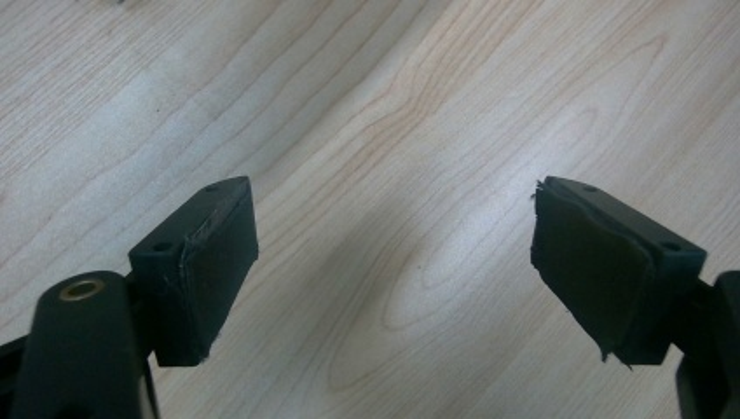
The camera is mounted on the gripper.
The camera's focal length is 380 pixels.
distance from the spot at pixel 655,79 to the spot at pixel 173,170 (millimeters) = 202
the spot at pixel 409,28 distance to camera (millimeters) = 151
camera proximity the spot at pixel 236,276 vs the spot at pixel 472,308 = spot at pixel 236,276
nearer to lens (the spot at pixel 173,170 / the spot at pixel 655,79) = spot at pixel 173,170
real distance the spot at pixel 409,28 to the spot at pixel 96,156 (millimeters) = 126
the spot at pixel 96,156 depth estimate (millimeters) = 133
